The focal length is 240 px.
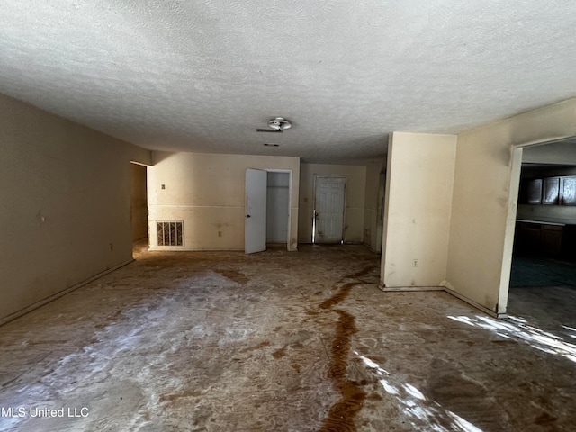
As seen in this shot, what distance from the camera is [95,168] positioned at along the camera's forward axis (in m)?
3.82

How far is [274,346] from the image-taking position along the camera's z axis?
2.28m

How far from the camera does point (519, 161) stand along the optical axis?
285 centimetres

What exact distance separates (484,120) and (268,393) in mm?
3688

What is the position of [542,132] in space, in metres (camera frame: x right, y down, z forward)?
(2.64, -0.86, 2.51)

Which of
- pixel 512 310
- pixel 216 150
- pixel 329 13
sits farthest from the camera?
pixel 216 150

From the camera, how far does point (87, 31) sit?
55.0 inches

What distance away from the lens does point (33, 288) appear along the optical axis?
111 inches

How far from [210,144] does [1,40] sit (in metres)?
3.27

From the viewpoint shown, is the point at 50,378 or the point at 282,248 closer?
the point at 50,378

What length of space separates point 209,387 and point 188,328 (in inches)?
35.6

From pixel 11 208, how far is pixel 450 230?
219 inches

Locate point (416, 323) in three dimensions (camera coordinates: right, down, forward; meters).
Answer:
(1.47, 1.23, 2.77)

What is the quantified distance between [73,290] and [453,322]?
4953mm

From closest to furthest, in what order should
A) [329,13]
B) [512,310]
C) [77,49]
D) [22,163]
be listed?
[329,13] < [77,49] < [22,163] < [512,310]

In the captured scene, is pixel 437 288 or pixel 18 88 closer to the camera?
pixel 18 88

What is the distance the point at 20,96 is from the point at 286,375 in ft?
12.2

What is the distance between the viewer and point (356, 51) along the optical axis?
1547 mm

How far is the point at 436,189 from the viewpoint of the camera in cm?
371

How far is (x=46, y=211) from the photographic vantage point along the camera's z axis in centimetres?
295

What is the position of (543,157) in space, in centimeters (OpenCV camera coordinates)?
(456, -104, 433)

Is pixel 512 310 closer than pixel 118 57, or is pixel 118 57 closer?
pixel 118 57

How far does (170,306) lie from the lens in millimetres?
3049
